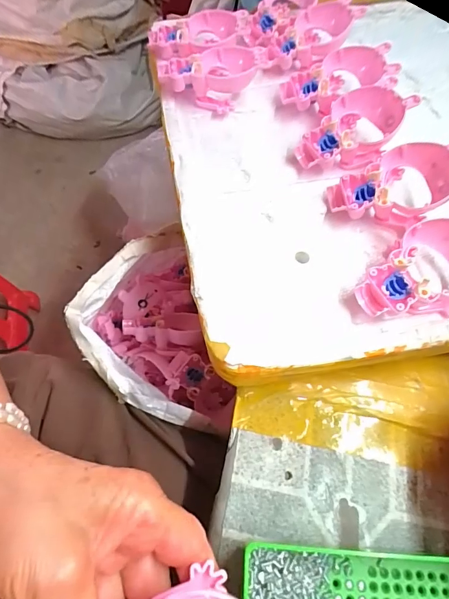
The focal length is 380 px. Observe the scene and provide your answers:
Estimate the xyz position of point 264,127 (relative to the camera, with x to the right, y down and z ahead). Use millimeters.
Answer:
(39, -169, 370)

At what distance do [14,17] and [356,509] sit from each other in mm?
1585

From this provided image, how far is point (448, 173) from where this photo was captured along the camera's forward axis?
286 millimetres

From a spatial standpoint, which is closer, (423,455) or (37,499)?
(37,499)

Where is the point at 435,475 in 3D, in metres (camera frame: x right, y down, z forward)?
(0.143, 0.119, 0.255)

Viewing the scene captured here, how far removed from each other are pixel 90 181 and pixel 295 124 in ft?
3.591

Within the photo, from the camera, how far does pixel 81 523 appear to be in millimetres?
160

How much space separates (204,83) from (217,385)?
306 millimetres

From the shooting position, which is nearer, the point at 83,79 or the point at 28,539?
the point at 28,539

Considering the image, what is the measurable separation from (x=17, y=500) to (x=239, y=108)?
1.214 feet

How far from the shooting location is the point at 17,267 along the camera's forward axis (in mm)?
1136

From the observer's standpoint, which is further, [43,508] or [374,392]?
[374,392]

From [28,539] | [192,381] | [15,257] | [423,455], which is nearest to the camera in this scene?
[28,539]

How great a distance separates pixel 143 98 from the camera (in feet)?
4.095

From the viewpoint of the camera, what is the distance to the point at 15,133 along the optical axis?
138.6 cm

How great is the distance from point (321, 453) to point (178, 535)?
11.7cm

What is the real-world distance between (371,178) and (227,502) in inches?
10.24

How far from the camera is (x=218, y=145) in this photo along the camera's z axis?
0.355 meters

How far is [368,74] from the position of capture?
35.9cm

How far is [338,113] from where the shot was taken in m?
0.346

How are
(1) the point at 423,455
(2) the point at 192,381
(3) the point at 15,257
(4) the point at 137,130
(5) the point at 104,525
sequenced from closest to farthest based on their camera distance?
(5) the point at 104,525, (1) the point at 423,455, (2) the point at 192,381, (3) the point at 15,257, (4) the point at 137,130

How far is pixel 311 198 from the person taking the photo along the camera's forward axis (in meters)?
0.322

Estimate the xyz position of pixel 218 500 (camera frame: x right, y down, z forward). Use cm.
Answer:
(-0.4, 12.9, 24.2)
